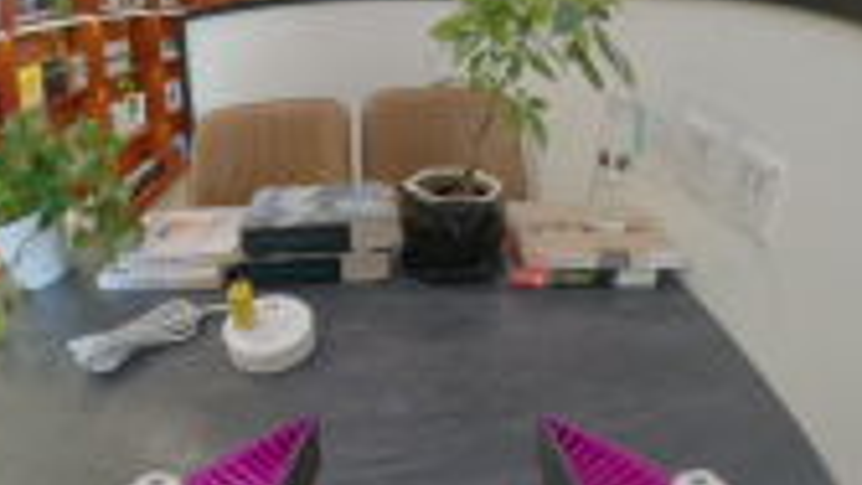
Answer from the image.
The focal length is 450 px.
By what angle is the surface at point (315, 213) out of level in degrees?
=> 2
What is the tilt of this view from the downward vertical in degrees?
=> 62
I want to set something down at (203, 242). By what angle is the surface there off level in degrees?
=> 3
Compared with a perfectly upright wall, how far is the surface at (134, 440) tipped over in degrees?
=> 90
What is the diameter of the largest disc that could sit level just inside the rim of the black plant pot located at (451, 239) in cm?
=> 10.9
